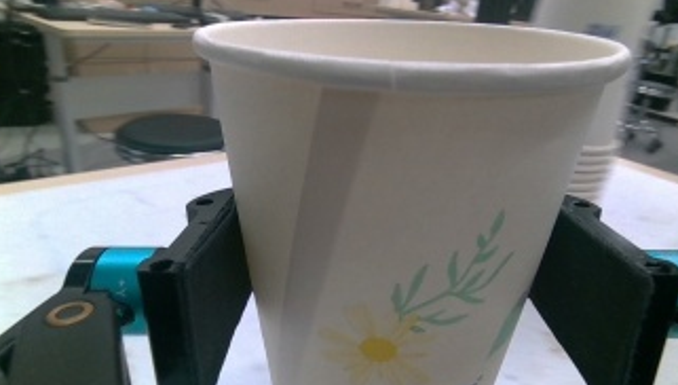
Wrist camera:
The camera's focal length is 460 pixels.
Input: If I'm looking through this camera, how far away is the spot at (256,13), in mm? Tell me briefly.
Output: From the viewpoint of this photo, the spot at (256,13) is 2642 mm away.
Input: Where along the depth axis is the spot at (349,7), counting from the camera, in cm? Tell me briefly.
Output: Along the camera's viewing axis, the spot at (349,7) is 294.7 cm out.
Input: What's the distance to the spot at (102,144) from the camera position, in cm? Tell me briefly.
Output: The spot at (102,144) sits 181.6 cm from the camera.
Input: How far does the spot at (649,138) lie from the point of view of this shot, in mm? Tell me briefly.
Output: The distance between the lens and the spot at (649,138) is 3417 mm.
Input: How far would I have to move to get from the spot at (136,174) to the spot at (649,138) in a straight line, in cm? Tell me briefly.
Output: A string stretched from the spot at (136,174) to the spot at (649,138) would measure 395.0 cm.
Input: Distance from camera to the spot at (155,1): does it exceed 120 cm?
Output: Yes.
